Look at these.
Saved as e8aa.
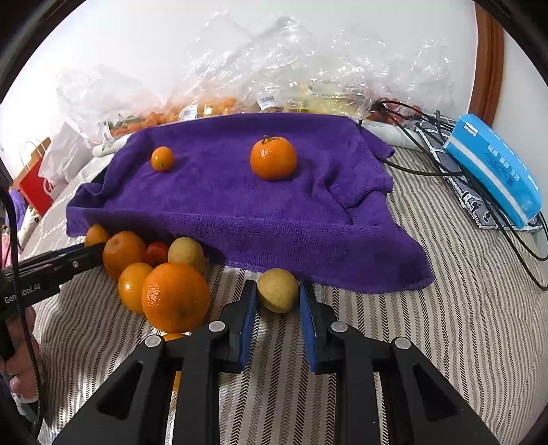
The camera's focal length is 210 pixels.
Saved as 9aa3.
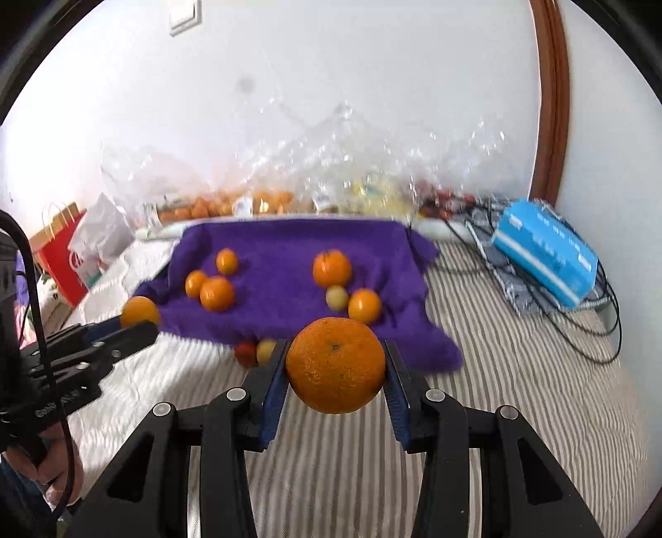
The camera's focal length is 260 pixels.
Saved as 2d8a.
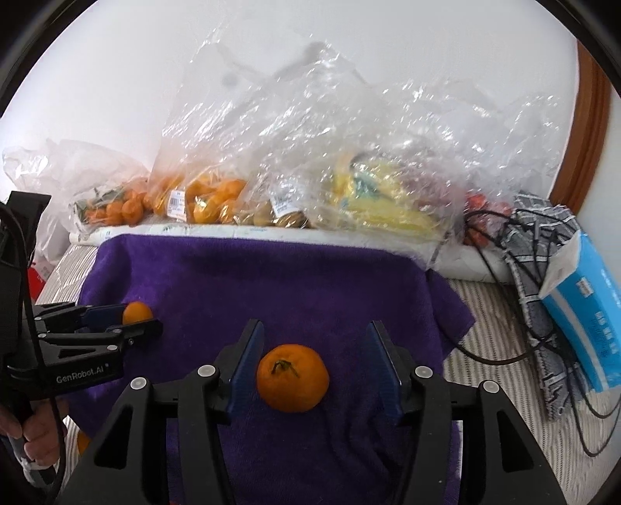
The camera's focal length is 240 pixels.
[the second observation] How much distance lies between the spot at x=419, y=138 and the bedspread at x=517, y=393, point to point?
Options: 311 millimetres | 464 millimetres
464 millimetres
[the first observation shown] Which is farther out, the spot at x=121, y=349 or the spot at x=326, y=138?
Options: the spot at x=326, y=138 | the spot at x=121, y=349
the spot at x=326, y=138
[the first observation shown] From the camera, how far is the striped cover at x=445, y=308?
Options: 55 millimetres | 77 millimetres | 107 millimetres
107 millimetres
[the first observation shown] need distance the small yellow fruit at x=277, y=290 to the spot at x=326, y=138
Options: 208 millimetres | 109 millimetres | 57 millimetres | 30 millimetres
208 millimetres
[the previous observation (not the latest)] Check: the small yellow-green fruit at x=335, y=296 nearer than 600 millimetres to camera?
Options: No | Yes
Yes
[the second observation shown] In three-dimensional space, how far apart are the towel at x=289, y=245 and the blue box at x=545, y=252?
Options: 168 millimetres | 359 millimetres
359 millimetres
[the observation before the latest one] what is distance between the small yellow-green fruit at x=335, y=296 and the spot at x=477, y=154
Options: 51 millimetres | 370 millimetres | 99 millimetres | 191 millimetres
370 millimetres
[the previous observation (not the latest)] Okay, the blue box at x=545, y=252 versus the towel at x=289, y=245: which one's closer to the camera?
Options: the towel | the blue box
the blue box
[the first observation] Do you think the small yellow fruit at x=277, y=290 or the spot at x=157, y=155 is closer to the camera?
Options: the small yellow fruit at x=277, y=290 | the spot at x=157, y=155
the small yellow fruit at x=277, y=290
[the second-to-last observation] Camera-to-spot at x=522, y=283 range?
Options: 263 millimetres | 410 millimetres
263 millimetres
